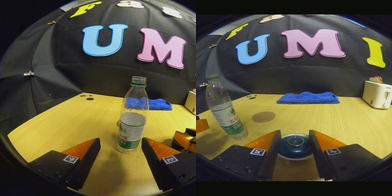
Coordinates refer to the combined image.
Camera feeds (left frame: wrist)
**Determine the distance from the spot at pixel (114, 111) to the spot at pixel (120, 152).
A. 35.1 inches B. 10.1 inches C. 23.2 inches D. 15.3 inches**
B

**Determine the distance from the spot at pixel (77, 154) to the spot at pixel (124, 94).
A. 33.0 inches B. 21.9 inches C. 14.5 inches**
B

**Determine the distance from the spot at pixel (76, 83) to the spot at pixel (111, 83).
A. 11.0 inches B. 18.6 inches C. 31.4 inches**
A

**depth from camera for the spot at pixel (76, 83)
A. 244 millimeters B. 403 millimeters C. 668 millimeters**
C

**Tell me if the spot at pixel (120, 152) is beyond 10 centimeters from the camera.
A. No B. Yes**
B

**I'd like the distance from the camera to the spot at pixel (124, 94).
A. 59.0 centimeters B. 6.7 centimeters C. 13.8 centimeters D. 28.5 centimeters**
A

